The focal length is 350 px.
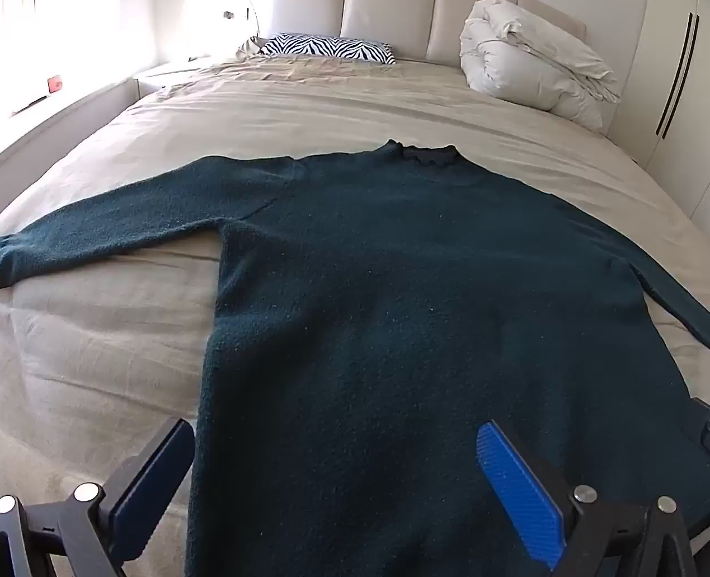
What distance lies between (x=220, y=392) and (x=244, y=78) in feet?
3.183

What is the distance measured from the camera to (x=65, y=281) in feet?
0.733

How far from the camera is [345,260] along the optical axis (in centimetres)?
26.8

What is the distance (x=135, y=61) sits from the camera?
4.932ft

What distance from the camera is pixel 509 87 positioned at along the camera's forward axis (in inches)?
42.94

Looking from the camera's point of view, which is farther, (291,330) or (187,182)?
(187,182)

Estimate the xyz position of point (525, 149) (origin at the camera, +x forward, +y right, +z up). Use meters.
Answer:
(0.634, 0.367, 0.304)

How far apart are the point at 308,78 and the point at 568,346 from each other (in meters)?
0.970

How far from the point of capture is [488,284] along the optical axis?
0.907 feet

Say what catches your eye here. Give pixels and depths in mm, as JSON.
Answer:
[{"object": "zebra-print pillow", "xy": [329, 48], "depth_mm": 1310}, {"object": "rolled white duvet", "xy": [530, 56], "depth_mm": 987}, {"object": "bed", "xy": [55, 358], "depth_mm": 166}, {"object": "dark green long-sleeved sweater", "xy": [418, 291], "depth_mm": 257}]

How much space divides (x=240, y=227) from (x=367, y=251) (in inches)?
4.29

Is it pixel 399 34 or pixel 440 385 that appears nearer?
pixel 440 385

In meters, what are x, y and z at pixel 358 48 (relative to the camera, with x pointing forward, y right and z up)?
(1.318, 0.033, 1.120)

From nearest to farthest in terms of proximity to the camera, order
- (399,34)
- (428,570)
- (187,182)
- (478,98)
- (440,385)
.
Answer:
(428,570)
(440,385)
(187,182)
(478,98)
(399,34)

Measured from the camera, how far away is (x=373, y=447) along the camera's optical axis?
0.166 meters

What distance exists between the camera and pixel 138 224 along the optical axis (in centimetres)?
28.8

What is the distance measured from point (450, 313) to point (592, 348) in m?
0.140

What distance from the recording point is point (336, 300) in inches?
9.30
